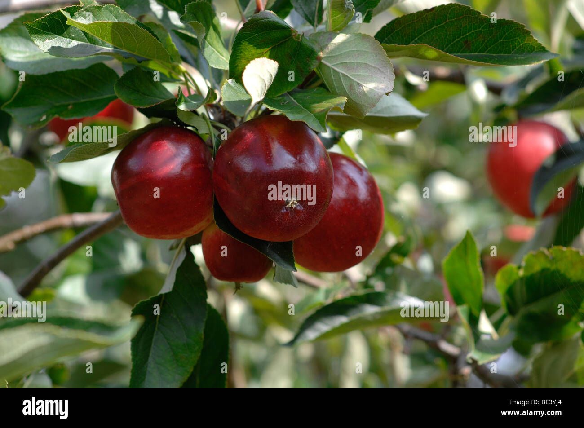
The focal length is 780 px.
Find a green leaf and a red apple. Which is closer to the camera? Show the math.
Green leaf: at (170, 331), depth: about 46.5 cm
Red apple: at (270, 177), depth: about 39.6 cm
Comparison: 39.6 < 46.5
Closer to the camera: red apple
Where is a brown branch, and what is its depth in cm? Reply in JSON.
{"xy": [457, 356], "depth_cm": 59.0}
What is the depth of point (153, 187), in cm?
41.2
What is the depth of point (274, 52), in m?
0.420
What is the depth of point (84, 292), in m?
0.679
